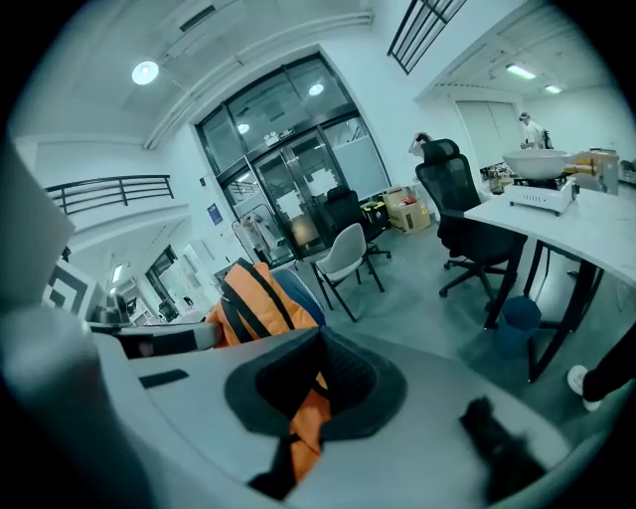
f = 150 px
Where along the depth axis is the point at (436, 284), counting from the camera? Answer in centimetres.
118.9 centimetres
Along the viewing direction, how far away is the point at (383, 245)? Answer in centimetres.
230.4 centimetres
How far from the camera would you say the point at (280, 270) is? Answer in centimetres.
68.5 centimetres
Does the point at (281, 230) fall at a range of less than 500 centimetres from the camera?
Yes
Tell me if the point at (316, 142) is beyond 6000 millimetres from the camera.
No
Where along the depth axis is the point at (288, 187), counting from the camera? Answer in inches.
114.9 inches
